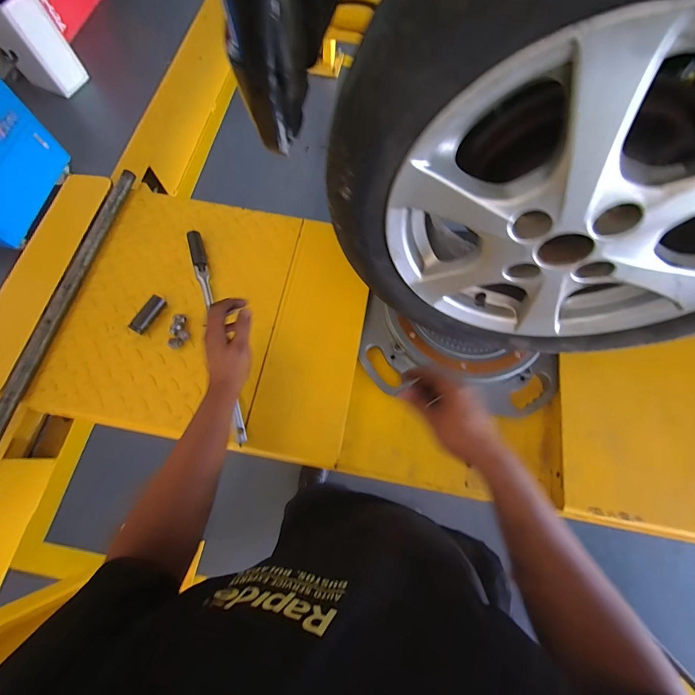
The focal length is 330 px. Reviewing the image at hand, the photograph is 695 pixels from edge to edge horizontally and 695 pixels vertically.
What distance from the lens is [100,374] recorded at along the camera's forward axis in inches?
23.45

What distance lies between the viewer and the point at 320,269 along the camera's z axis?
0.690 meters

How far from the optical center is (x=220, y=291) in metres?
0.650

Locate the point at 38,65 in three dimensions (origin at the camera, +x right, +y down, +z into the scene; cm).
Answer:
(-145.7, -132.8, 155.8)

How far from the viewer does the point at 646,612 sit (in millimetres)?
1332

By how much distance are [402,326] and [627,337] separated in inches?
13.43

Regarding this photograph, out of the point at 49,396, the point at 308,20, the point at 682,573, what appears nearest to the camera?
the point at 308,20

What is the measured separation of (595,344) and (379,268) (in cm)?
34.0

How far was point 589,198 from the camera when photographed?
0.977ft

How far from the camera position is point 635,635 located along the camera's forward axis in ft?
0.936

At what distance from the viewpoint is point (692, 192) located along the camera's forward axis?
0.909ft

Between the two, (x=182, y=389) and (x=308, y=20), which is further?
(x=182, y=389)

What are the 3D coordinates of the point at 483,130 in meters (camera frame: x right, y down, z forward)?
(0.143, -0.227, 0.347)

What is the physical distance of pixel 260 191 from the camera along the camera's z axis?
2084 mm

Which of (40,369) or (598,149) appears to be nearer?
(598,149)

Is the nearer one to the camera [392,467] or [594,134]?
[594,134]

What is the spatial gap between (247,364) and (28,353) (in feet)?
1.384

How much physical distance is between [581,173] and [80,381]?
0.771 metres

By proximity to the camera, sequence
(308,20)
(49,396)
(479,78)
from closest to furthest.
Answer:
(479,78) < (308,20) < (49,396)

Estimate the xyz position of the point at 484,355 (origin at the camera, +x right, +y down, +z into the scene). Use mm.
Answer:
(263, 15, 637)

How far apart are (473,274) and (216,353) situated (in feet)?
1.240

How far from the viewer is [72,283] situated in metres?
0.623

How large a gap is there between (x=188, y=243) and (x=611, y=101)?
2.180 ft
